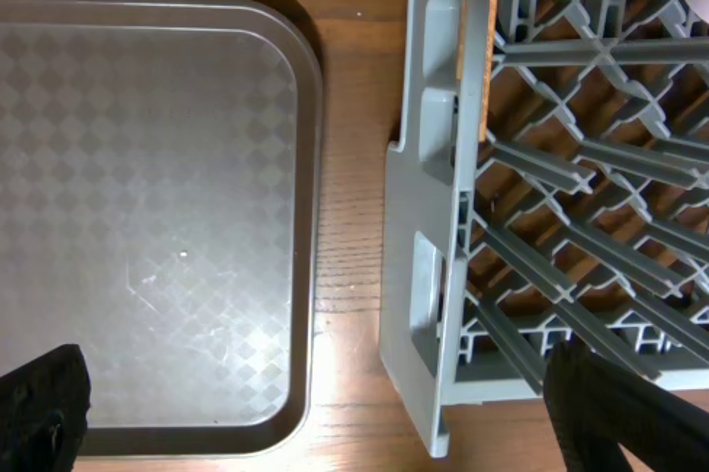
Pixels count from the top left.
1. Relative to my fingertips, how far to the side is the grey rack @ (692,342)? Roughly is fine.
23cm to the right
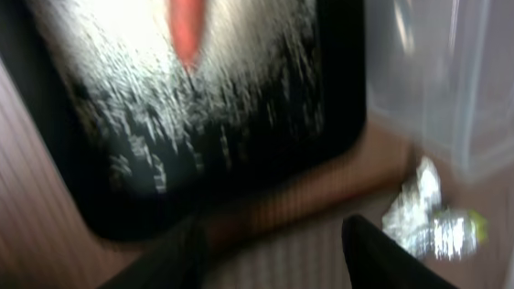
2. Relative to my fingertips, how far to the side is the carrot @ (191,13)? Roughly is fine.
5cm to the left
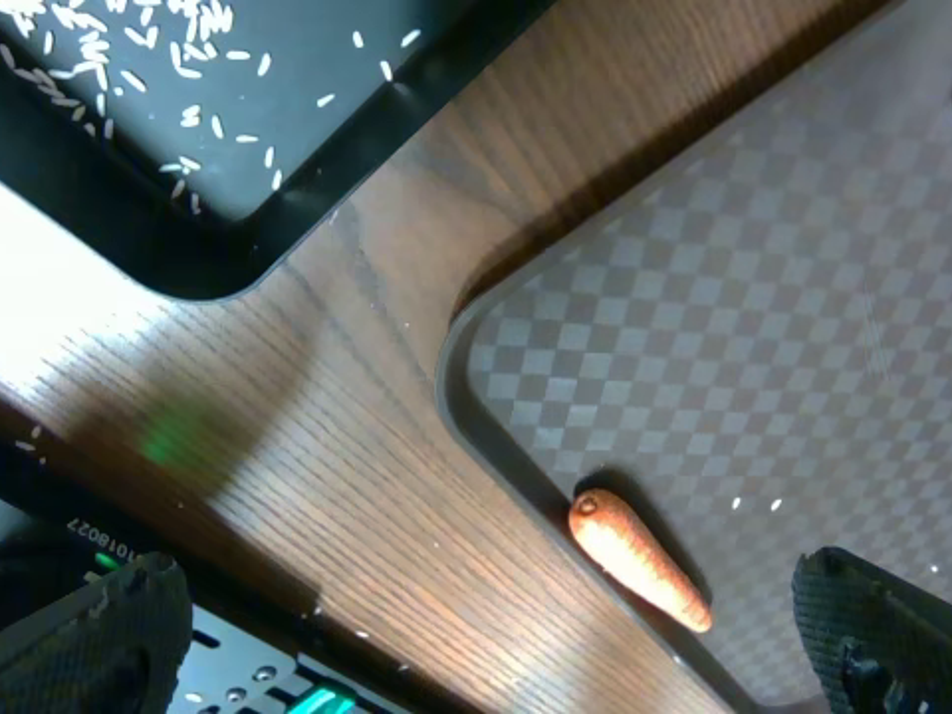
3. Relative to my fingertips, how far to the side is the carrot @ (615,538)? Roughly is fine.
6cm to the right
